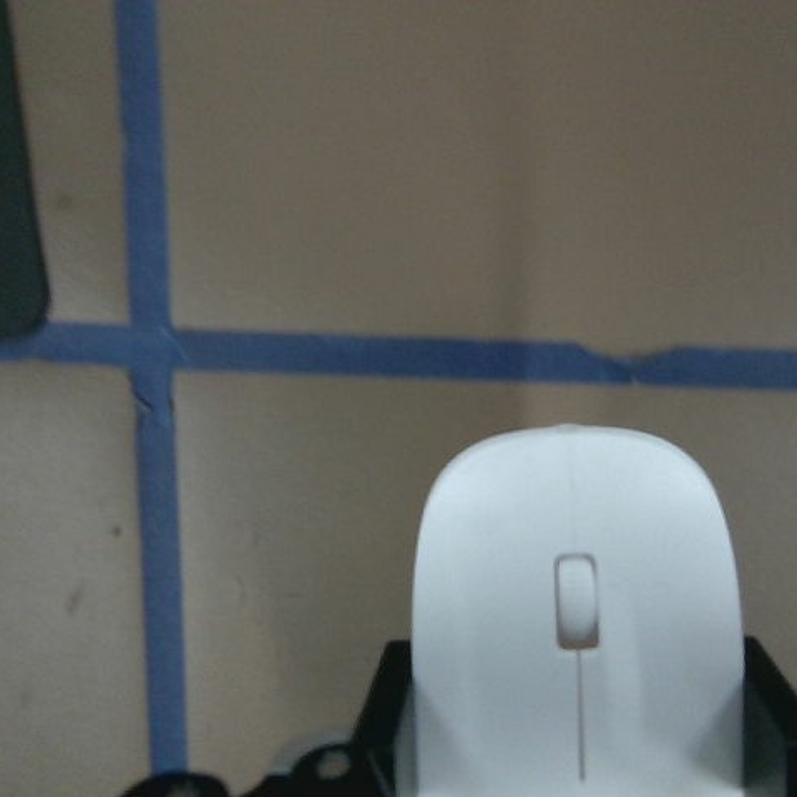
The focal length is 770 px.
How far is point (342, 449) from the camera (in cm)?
19.7
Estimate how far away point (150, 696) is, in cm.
20.5
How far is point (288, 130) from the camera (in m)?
0.187
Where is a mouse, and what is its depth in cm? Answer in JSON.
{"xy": [578, 618], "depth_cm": 13.7}
